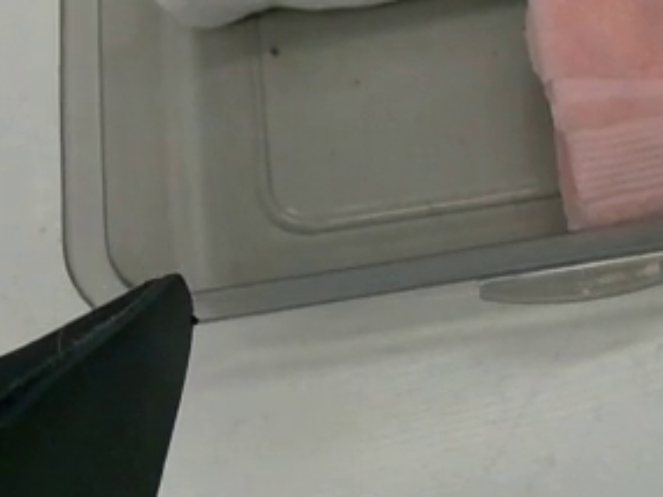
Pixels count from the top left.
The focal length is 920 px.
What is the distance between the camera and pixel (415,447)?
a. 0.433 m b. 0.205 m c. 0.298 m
a. 0.433 m

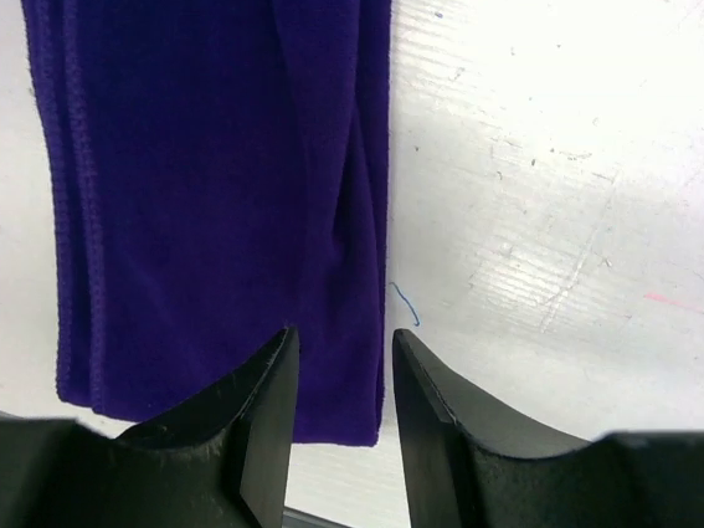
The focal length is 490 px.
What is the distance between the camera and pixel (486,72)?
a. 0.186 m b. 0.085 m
a. 0.186 m

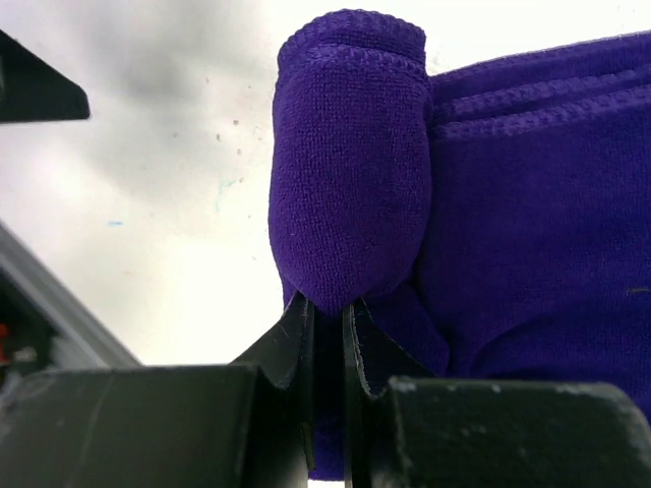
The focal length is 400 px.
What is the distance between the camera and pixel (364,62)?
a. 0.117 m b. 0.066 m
a. 0.117 m

